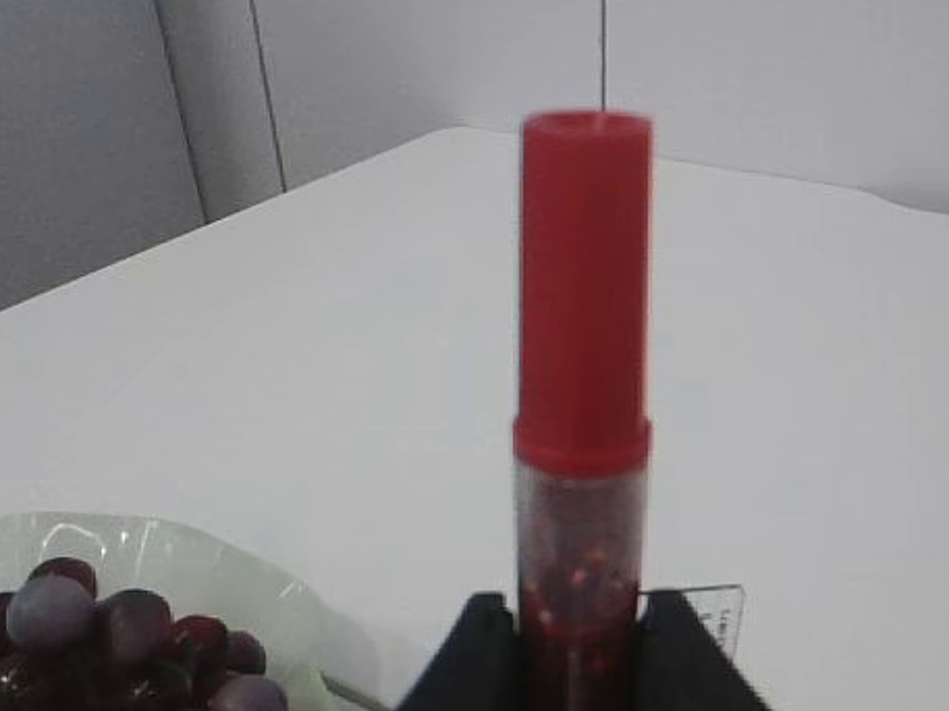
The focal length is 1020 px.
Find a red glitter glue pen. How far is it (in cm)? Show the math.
Position in the image: (582, 427)
Edge pixels: (517, 528), (639, 529)
Size in the image = sqrt((639 - 517)^2 + (529 - 528)^2) = 122 px
Actual size ≈ 1.2 cm
Depth = focal length * actual size / size in the image = 1020 * 1.2 / 122 = 10.0 cm
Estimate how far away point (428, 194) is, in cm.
80.8
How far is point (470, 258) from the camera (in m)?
0.696
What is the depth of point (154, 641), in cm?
25.1
